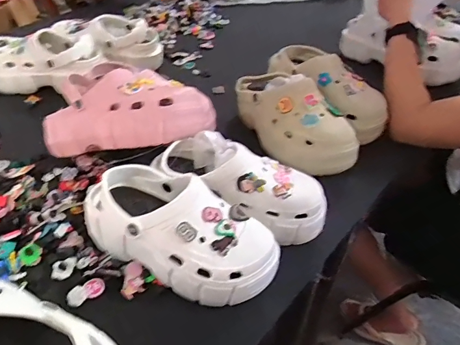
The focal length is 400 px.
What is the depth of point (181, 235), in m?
0.44
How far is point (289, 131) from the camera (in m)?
0.62
